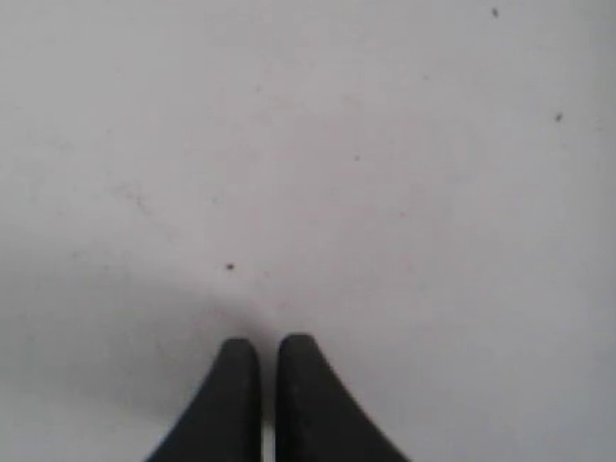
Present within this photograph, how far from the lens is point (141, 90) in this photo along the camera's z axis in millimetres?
131

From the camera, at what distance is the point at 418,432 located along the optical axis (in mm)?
132

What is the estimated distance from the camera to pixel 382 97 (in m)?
0.13

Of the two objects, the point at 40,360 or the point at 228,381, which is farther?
the point at 40,360

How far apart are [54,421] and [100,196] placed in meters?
0.05

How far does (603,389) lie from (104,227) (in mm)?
95

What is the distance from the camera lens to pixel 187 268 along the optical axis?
13.4 centimetres

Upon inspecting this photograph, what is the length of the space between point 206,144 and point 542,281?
6.5 cm

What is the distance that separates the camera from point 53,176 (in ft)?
0.44

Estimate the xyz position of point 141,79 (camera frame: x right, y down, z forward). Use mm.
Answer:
(-32, -29, 131)

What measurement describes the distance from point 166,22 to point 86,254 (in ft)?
0.15

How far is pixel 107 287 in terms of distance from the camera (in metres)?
0.14

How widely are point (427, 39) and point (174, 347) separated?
0.243 ft

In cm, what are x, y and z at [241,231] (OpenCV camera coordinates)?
(-1.3, 0.0, 13.2)

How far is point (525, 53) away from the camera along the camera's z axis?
12.3 centimetres

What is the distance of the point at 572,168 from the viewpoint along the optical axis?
0.406 ft

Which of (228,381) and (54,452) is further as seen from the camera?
(54,452)

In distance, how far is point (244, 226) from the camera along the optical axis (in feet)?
0.43

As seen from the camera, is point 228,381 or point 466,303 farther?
point 466,303

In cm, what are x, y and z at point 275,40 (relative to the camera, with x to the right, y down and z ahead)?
(-0.6, -3.5, 12.8)

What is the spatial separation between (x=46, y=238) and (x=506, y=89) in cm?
9.1
